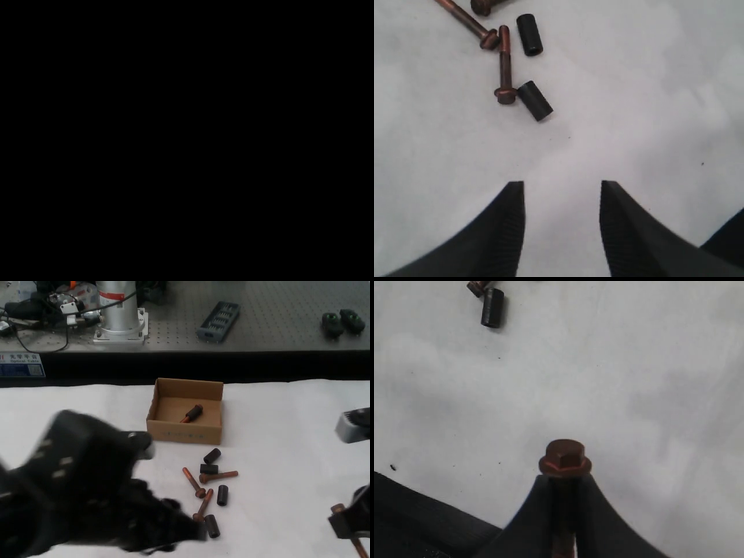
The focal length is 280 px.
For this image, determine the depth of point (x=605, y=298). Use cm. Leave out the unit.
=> 27.0
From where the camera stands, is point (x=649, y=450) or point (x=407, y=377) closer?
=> point (x=649, y=450)
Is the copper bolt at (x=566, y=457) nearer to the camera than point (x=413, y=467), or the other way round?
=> copper bolt at (x=566, y=457)
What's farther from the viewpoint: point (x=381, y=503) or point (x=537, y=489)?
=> point (x=381, y=503)
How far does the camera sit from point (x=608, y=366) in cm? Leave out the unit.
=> 27.1
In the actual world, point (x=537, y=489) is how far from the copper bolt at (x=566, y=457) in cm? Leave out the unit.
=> 1.9
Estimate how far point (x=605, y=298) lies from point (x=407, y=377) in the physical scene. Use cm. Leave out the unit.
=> 22.1
